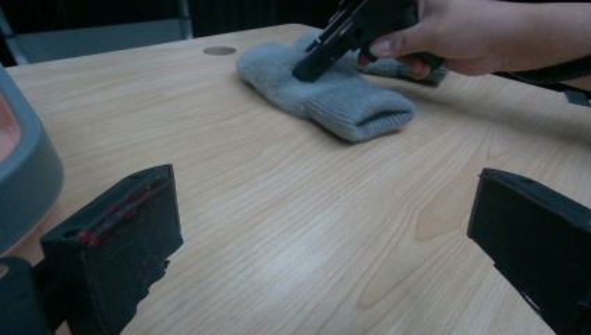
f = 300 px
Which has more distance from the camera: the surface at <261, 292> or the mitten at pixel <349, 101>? mitten at pixel <349, 101>
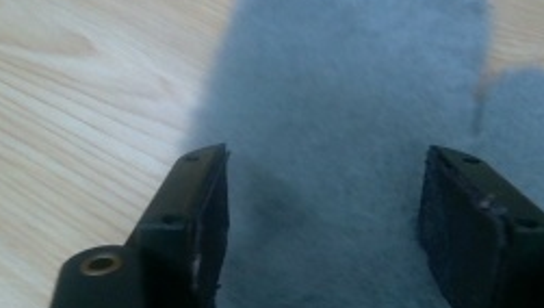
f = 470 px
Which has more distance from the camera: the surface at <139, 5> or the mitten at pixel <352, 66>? surface at <139, 5>
